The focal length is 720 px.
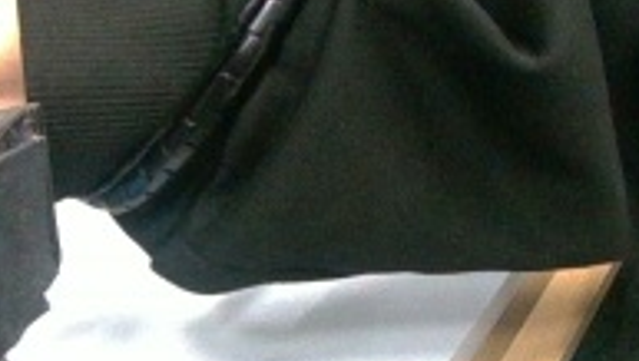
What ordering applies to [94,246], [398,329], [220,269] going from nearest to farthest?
[220,269] → [398,329] → [94,246]

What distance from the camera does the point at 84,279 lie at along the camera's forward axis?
0.343m

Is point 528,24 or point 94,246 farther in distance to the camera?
point 94,246

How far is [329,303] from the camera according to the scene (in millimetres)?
320

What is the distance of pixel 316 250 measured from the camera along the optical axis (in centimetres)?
22.7

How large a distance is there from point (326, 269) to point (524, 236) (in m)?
0.064

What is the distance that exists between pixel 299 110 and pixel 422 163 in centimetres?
4.0

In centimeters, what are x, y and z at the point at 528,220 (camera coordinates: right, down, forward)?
(6.4, 1.2, 22.1)

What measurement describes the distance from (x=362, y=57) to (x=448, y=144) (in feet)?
0.119

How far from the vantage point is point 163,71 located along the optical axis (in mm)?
203

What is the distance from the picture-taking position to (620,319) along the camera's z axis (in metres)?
0.343

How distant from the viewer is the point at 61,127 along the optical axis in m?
0.201

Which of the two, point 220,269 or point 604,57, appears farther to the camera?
point 220,269

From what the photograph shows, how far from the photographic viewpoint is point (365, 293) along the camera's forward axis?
324mm

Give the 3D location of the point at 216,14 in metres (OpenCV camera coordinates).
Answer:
(-0.030, -0.048, 0.206)

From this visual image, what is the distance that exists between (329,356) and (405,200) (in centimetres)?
10.2

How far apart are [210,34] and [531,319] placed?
0.202 meters

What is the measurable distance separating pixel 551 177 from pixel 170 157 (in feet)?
0.366

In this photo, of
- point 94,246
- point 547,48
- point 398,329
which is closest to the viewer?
point 547,48

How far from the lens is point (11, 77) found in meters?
0.202

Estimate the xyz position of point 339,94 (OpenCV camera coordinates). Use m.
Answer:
(0.006, -0.025, 0.209)

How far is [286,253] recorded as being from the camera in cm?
22.8
